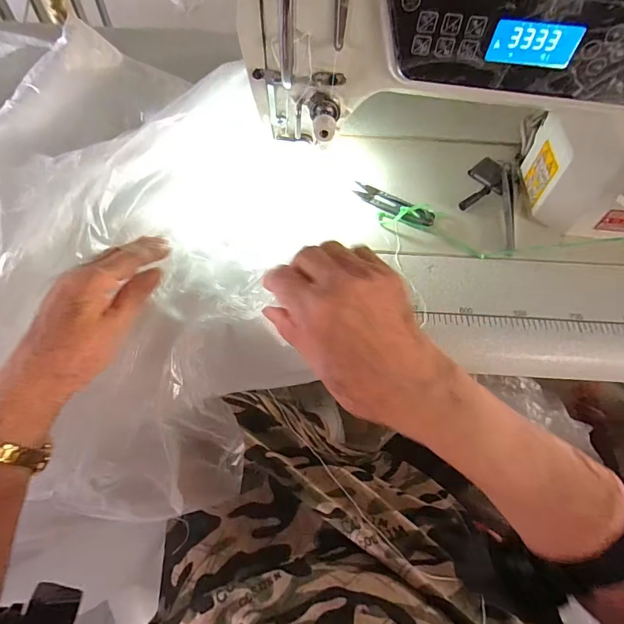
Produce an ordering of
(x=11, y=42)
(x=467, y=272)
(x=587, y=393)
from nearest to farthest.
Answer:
(x=467, y=272) < (x=11, y=42) < (x=587, y=393)

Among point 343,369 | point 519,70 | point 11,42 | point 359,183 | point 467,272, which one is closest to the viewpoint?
point 343,369

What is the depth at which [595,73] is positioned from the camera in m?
0.280

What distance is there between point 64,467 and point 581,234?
525 millimetres

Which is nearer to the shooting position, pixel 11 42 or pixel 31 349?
pixel 31 349

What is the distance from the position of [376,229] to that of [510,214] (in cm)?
13.7

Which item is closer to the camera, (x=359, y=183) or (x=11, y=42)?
(x=359, y=183)

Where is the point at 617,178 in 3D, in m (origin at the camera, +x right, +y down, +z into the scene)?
(0.263, -0.115, 0.352)

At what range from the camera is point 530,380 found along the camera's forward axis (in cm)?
83.4

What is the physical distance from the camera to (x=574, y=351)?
355mm

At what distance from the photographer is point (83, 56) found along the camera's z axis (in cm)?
45.1

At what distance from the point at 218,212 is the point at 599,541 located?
387mm

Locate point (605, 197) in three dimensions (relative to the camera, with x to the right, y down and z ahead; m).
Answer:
(0.266, -0.104, 0.369)

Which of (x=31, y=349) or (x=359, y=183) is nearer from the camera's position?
(x=31, y=349)

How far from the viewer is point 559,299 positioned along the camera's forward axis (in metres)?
0.375

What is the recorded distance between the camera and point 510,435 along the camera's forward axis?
22.9cm

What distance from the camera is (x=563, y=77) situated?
286 mm

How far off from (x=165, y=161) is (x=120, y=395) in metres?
0.217

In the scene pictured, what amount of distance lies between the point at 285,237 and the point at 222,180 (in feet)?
0.281

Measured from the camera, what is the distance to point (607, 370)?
13.85 inches

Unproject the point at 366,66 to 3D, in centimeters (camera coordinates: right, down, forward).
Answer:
(3.9, -17.8, 29.6)

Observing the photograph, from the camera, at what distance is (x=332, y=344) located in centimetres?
22.7

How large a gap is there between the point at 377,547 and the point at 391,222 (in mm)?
306
